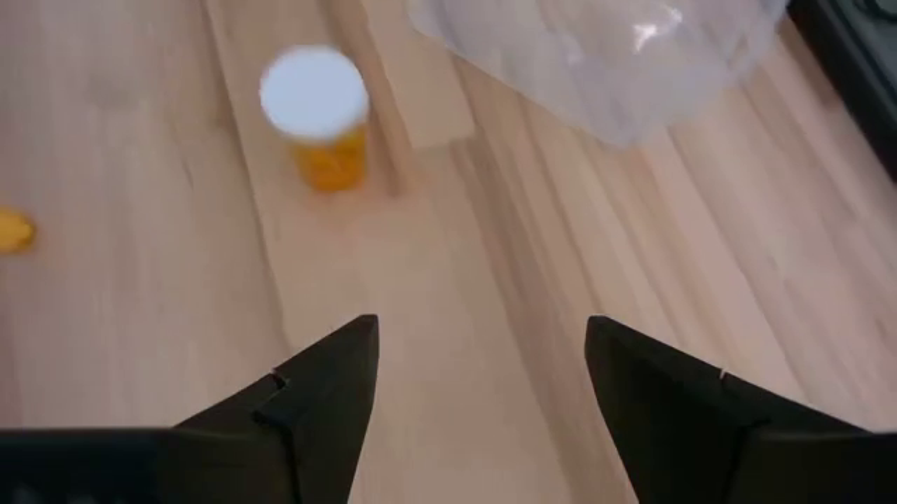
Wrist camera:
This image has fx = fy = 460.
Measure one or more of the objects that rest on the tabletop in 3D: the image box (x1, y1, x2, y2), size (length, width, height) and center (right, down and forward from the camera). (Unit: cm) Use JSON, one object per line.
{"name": "small yellow object", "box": [259, 46, 370, 192], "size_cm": [4.5, 4.3, 6.6], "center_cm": [-6.3, -6.1, 22.9]}

